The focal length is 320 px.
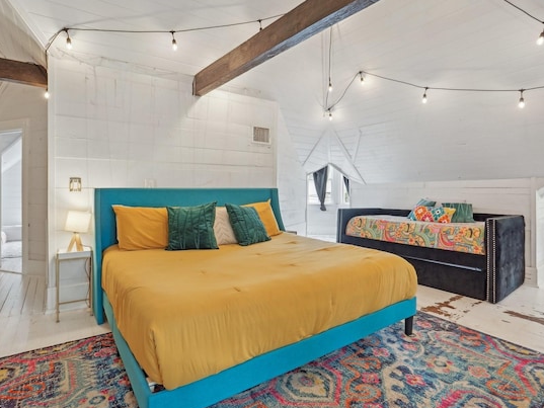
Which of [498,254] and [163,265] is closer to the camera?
[163,265]

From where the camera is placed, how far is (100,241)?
2.88 m

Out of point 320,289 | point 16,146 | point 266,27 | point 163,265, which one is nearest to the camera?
point 320,289

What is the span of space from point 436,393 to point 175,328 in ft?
4.83

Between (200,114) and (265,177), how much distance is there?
1185mm

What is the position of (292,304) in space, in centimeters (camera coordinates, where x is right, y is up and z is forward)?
(11, -53, 167)

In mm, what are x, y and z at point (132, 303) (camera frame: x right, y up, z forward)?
(-678, -485, 1578)

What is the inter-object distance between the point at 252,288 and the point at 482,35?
2.89m

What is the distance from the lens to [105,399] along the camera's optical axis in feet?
5.67

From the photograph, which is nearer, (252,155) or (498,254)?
(498,254)

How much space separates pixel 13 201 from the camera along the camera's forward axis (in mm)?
7749

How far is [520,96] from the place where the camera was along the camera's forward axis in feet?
10.2

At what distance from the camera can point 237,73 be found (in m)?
3.07

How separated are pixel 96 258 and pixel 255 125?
2.48 m

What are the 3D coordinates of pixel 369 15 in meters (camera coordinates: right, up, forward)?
(0.89, 1.71, 2.86)

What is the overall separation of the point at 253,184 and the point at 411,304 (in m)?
2.53

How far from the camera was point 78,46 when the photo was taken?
3.03m

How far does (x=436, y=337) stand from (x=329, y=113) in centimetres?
336

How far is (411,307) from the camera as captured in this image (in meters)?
2.38

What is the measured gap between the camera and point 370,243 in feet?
14.5

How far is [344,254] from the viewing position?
2.39m

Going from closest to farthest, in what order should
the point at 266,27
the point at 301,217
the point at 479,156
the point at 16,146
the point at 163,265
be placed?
1. the point at 163,265
2. the point at 266,27
3. the point at 479,156
4. the point at 301,217
5. the point at 16,146
